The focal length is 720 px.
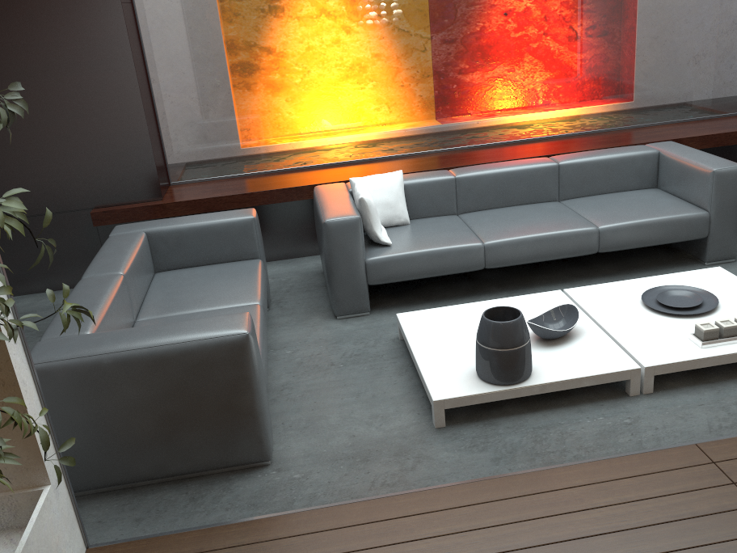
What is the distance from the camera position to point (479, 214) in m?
5.01

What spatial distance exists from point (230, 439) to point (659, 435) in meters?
1.85

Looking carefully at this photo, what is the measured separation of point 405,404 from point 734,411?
150 cm

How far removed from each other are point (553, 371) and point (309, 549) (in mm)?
1441

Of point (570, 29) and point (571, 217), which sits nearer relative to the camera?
point (571, 217)

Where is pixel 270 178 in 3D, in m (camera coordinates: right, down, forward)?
(-0.78, -0.78, 5.75)

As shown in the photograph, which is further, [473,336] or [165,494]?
[473,336]

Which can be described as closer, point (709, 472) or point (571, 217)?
point (709, 472)

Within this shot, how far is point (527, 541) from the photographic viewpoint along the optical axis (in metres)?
2.56

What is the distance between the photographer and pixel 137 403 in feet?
9.65

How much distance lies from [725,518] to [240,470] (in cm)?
195

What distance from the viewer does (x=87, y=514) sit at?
2.98 metres

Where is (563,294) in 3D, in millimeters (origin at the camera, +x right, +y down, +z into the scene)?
(1148, 107, 4197)

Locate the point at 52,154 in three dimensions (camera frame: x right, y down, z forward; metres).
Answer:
(-2.26, -0.88, 5.19)

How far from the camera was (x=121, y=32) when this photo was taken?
16.3 feet

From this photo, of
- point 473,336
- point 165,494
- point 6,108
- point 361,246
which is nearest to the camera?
point 6,108

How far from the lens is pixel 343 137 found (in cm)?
590

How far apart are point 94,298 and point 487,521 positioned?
81.4 inches

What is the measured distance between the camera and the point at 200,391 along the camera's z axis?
2.96 m

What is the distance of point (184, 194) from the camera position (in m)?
5.52

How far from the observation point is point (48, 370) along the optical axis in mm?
2858

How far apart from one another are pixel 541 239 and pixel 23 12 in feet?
12.3

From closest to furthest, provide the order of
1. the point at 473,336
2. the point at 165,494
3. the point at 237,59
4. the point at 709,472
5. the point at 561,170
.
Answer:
the point at 709,472
the point at 165,494
the point at 473,336
the point at 561,170
the point at 237,59
